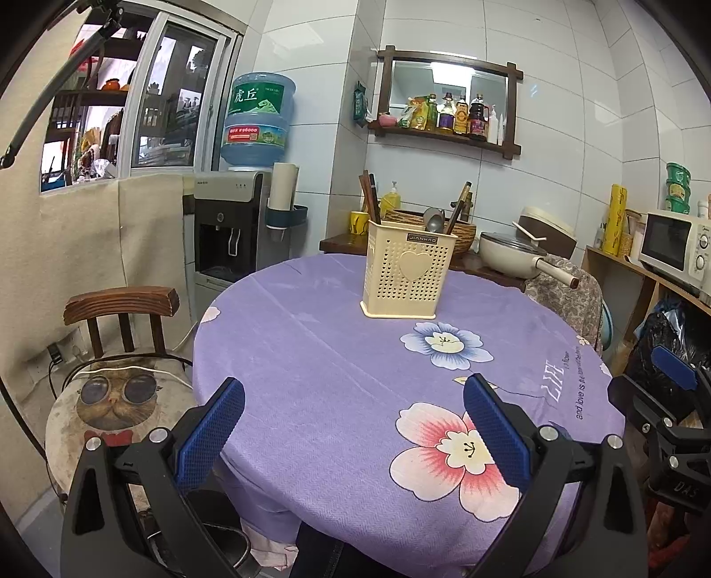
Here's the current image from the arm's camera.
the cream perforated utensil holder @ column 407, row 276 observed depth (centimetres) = 43
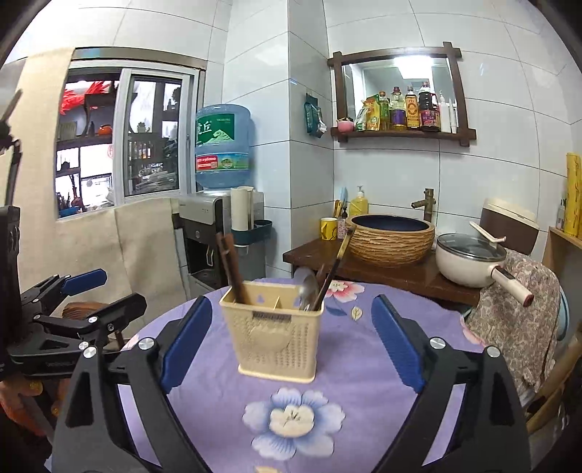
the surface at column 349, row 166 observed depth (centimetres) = 117
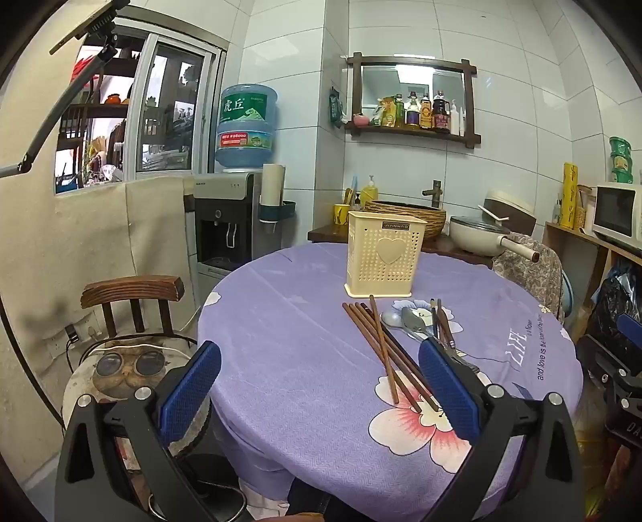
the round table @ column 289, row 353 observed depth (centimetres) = 30
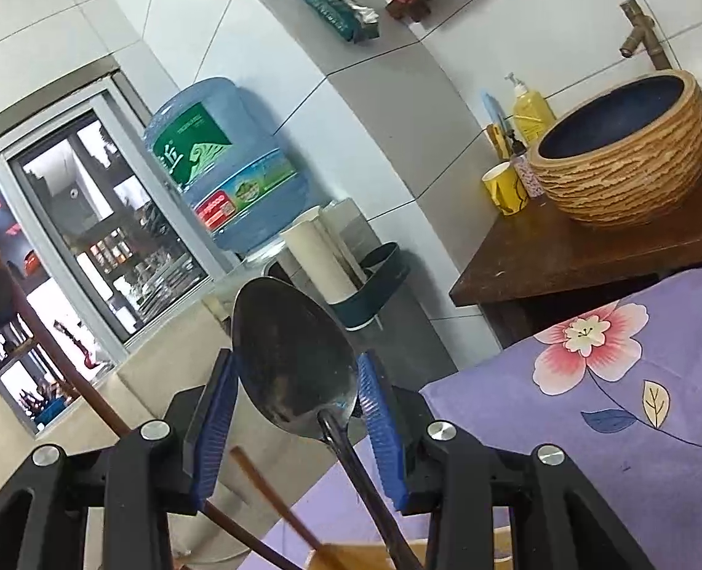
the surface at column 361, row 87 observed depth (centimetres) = 70
